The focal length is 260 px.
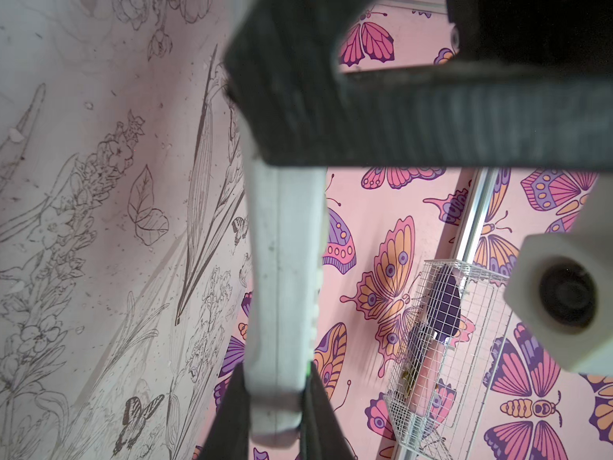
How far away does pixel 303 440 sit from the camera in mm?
80

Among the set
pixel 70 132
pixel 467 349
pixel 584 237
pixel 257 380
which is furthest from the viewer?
pixel 467 349

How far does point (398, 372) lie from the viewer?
0.496 metres

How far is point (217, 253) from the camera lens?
1.151ft

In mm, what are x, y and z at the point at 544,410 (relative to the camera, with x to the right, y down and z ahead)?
(446, 322, 578)

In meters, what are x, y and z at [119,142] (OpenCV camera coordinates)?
(-0.115, -0.051, 0.148)

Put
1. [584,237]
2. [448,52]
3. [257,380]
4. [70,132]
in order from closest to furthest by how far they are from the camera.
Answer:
[257,380]
[584,237]
[70,132]
[448,52]

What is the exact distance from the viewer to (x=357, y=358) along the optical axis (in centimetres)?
59.5

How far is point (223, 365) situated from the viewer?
0.597 metres

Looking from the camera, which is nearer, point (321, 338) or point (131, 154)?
point (131, 154)

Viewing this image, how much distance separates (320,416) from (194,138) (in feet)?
0.724

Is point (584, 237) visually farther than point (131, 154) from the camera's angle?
No

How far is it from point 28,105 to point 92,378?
0.184m

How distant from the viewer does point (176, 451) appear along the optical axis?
1.417 ft

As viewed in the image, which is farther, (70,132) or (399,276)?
(399,276)

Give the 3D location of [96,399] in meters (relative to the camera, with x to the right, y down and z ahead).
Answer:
(-0.170, 0.128, 0.195)

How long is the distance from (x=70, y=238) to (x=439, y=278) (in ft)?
1.547

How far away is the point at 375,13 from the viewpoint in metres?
0.644

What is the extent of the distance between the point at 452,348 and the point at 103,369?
24.15 inches

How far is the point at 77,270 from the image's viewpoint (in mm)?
145

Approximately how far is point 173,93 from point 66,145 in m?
0.087

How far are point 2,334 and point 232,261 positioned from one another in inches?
12.34

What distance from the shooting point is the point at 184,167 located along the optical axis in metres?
0.221
